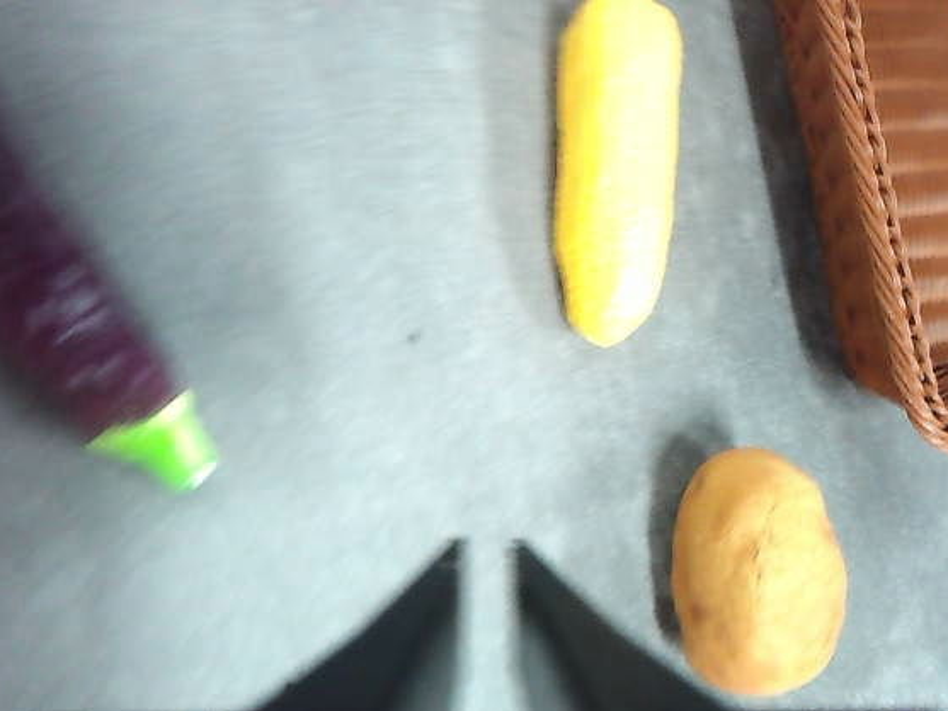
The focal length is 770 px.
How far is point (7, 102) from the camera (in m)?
0.22
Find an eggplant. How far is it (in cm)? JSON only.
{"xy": [19, 276], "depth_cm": 18.9}
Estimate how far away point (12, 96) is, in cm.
21.6
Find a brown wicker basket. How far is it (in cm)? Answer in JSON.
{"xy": [904, 84], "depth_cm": 39.1}
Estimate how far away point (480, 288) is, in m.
0.28
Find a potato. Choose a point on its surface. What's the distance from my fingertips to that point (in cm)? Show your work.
Where the fingertips would meet: pixel (487, 565), depth ~ 13.3 cm
Potato: pixel (756, 557), depth ~ 27.1 cm
Ahead = object depth - fingertip depth = 27.1 - 13.3 = 13.8 cm
Right of the fingertips ~ 9.4 cm
Down from the fingertips ~ 2.5 cm
Distance = sqrt(ahead**2 + right**2 + down**2) = sqrt(13.8**2 + 9.4**2 + 2.5**2) = 16.9 cm
